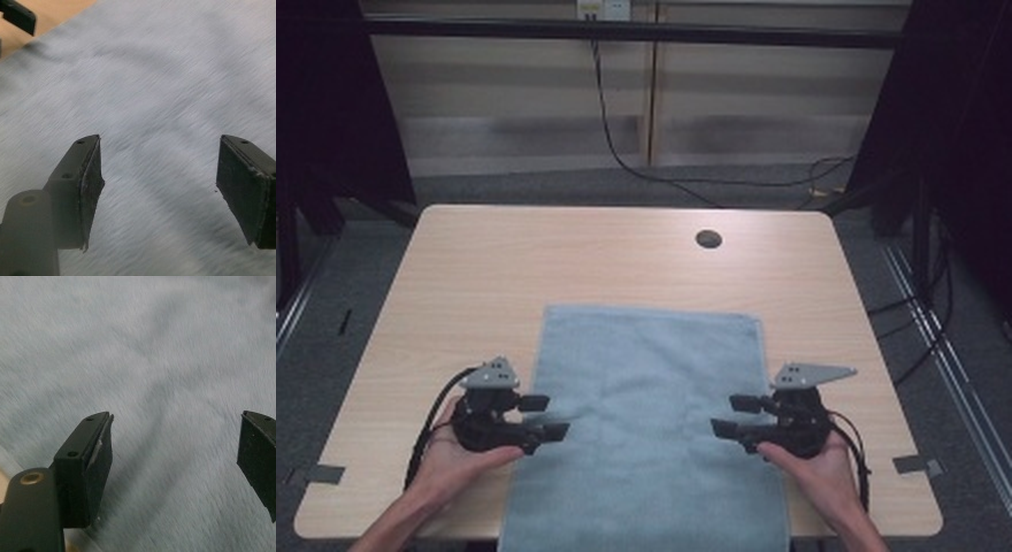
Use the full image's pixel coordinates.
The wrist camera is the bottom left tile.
Prompt: For the log: distance between the cloth near <167, 351> and the spot at pixel <104, 317>?
A: 0.053 meters B: 0.027 meters C: 0.014 meters D: 0.105 meters
Response: A

Prompt: which is deeper the cloth near <167, 351> or the spot at pixel <6, 463>
A: the cloth near <167, 351> B: the spot at pixel <6, 463>
Response: A

Prompt: Tell me which of the spot at pixel <108, 404> and the spot at pixel <98, 492> sits nearer to the lens.
A: the spot at pixel <98, 492> B: the spot at pixel <108, 404>
Response: A

Prompt: Does the gap between the lens and the spot at pixel <197, 359> exceed 0.3 meters?
A: No B: Yes
Response: A

Prompt: Between the spot at pixel <6, 463> and the spot at pixel <43, 353>, how far is it?
A: 0.159 meters B: 0.048 meters C: 0.071 meters D: 0.106 meters
Response: C

Prompt: Which has the lower depth value, the spot at pixel <74, 476> or the spot at pixel <43, 353>?
A: the spot at pixel <43, 353> B: the spot at pixel <74, 476>
Response: B

Prompt: What's the distance to the spot at pixel <104, 317> from the camera position?
A: 0.121 meters B: 0.282 meters C: 0.430 meters D: 0.184 meters
Response: D

